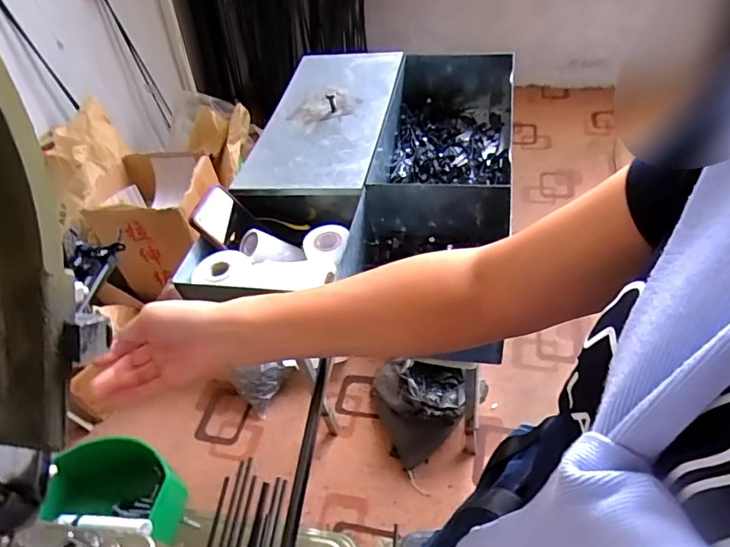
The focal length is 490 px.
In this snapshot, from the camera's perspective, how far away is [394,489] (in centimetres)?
132.5

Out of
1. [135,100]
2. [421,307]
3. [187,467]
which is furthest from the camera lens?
[135,100]

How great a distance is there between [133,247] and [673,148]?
248.2 cm

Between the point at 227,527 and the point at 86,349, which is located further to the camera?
the point at 227,527

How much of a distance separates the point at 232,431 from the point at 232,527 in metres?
0.460

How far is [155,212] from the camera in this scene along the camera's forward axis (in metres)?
1.397

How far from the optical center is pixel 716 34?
2077 mm

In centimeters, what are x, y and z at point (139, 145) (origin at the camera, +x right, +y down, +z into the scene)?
(-92.5, -52.7, 206.6)

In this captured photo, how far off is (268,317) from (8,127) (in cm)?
20.2

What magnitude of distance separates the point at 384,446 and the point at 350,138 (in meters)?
0.960

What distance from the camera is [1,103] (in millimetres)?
212

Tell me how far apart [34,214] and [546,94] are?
2.682 metres

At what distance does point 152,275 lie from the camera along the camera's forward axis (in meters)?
1.550

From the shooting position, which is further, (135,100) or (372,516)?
(135,100)

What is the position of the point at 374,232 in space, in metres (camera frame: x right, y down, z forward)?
(0.015, -0.066, 0.781)

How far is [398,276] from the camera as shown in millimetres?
360

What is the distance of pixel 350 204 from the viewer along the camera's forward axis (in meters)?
0.768

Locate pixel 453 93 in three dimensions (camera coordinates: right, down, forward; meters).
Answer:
(0.192, -0.389, 1.046)

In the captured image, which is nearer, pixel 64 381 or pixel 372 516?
pixel 64 381

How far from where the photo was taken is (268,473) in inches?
57.73

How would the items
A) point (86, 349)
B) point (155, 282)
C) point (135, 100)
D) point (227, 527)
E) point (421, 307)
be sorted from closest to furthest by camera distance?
1. point (86, 349)
2. point (421, 307)
3. point (227, 527)
4. point (155, 282)
5. point (135, 100)

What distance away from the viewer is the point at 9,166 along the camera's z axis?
0.738ft

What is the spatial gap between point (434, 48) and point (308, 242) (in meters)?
2.021
